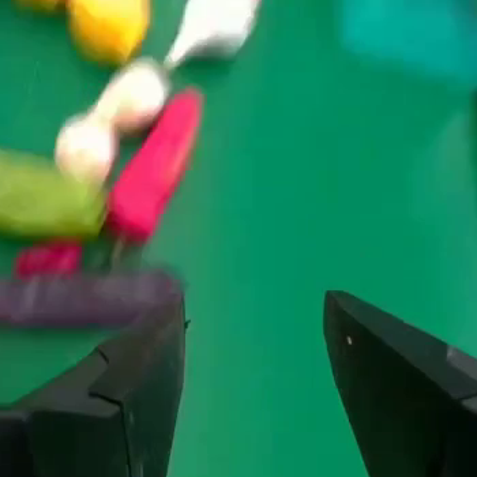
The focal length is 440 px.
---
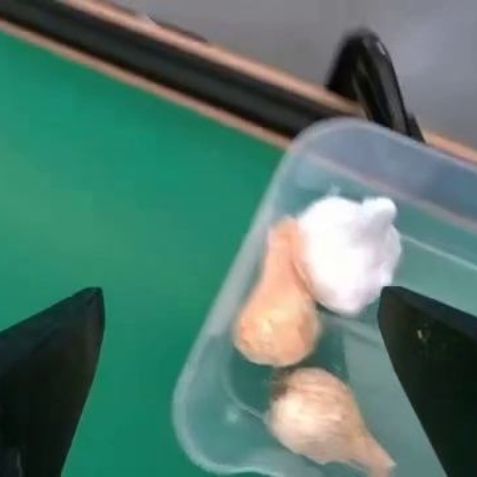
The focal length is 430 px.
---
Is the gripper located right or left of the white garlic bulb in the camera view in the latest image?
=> Left.
